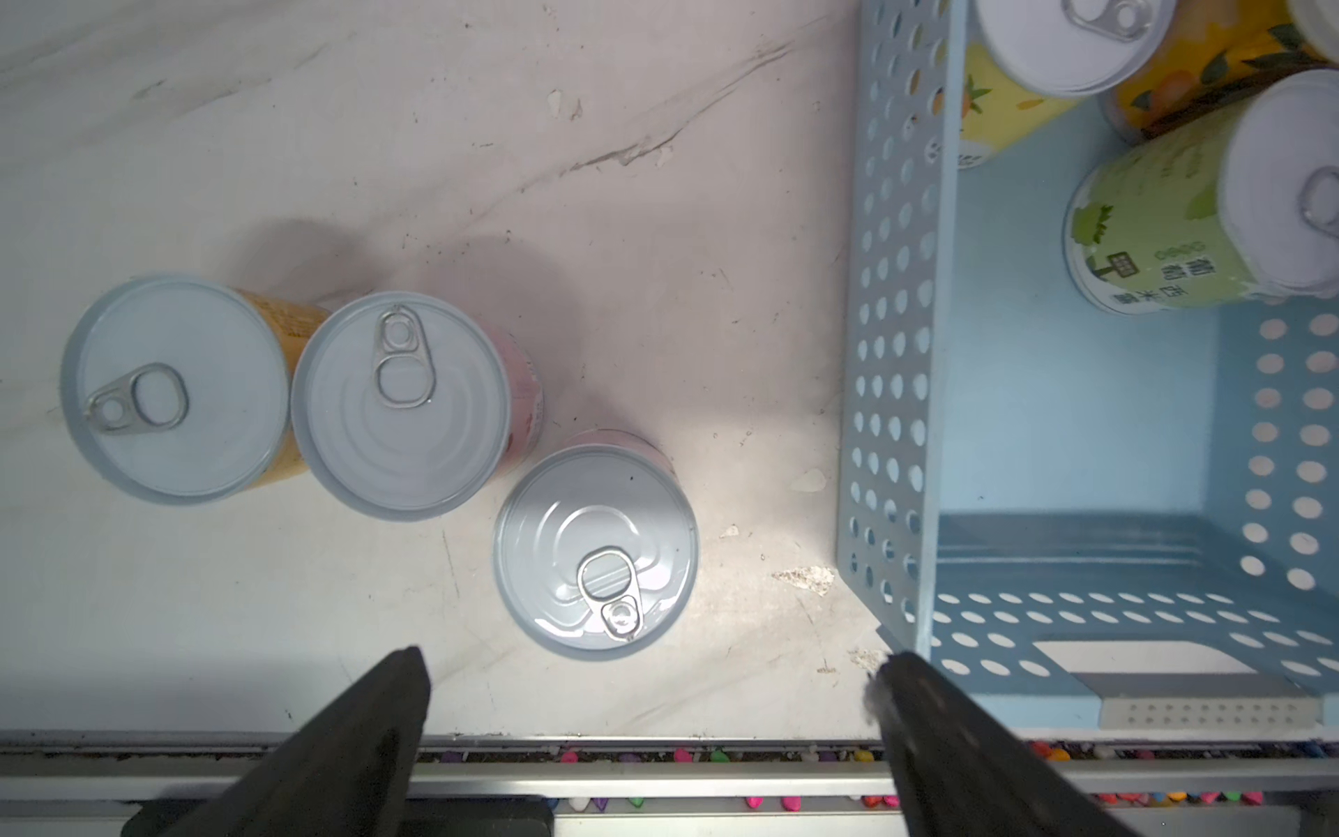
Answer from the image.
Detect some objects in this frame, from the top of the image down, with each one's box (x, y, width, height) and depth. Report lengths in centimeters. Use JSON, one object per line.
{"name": "blue plastic basket", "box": [838, 0, 501, 735], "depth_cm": 23.7}
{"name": "yellow tin can", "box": [959, 0, 216, 168], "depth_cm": 16.6}
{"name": "silver tin can", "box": [59, 276, 242, 229], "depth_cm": 16.1}
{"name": "silver tin can", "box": [292, 292, 251, 229], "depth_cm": 16.4}
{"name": "silver tin can", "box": [494, 430, 205, 231], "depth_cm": 17.1}

